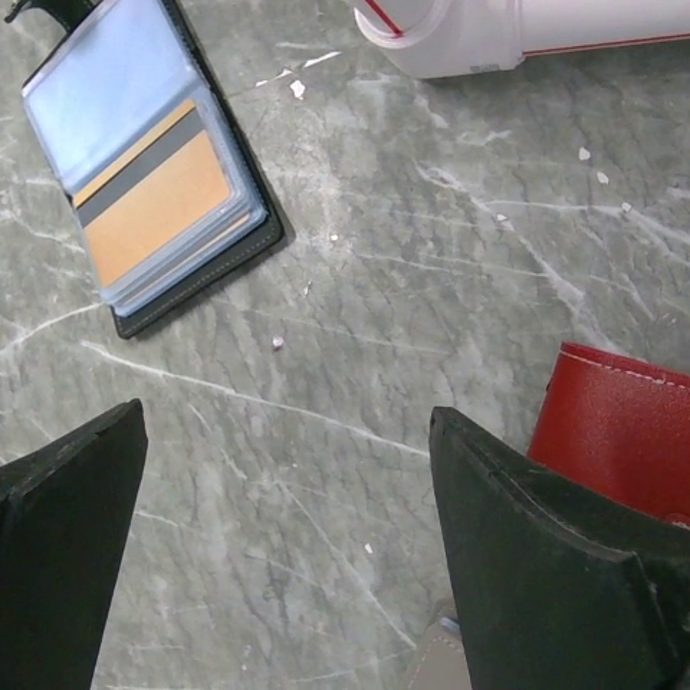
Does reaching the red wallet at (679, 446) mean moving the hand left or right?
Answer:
right
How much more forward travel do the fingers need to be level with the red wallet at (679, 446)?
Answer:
around 1.7 cm
